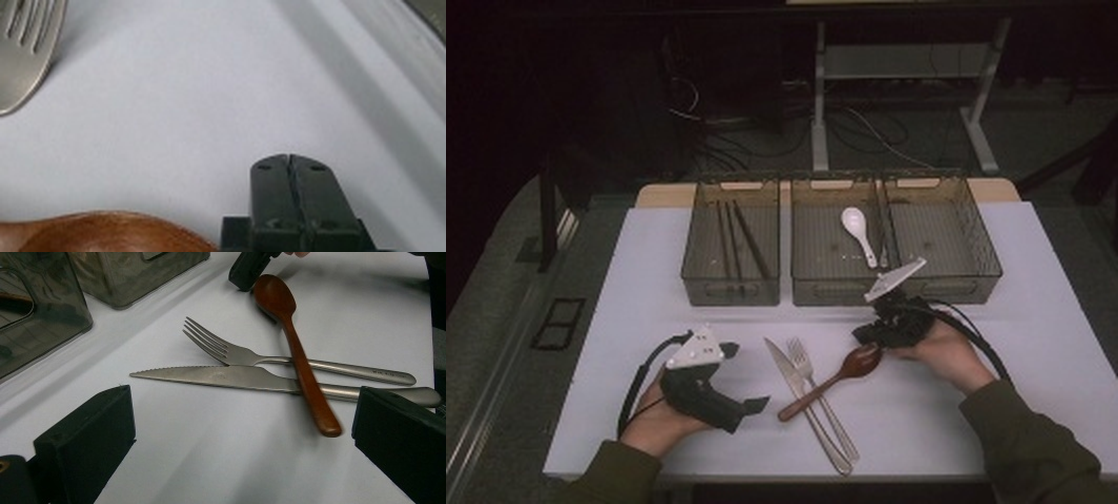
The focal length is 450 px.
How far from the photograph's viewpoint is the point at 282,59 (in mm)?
131

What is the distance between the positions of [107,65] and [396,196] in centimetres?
9.1

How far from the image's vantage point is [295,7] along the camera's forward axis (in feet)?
0.45

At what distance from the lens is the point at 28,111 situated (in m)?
0.14

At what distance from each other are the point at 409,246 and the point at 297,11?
74mm

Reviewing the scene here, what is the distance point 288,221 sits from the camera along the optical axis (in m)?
0.07

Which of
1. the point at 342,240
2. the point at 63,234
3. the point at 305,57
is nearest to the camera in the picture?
the point at 342,240

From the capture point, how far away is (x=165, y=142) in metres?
0.13

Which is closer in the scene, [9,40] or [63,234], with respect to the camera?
[63,234]

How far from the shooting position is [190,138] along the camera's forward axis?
12.5 cm

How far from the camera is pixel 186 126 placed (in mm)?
127

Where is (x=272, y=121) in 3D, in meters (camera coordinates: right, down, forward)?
(0.013, -0.001, 0.123)

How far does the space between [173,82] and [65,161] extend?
3.8 centimetres

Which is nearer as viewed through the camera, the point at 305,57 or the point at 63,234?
the point at 63,234

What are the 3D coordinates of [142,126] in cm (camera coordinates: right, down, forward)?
(-2.2, 0.0, 12.9)

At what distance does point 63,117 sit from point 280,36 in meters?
0.07

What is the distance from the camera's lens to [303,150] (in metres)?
0.12

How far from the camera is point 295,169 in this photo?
0.09 metres

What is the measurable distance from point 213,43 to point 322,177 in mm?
64

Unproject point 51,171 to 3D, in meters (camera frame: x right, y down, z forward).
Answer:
(-0.048, 0.013, 0.127)

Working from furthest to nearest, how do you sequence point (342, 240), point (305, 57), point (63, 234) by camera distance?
point (305, 57) → point (63, 234) → point (342, 240)

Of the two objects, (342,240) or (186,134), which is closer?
(342,240)

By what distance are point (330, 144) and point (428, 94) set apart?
30 mm
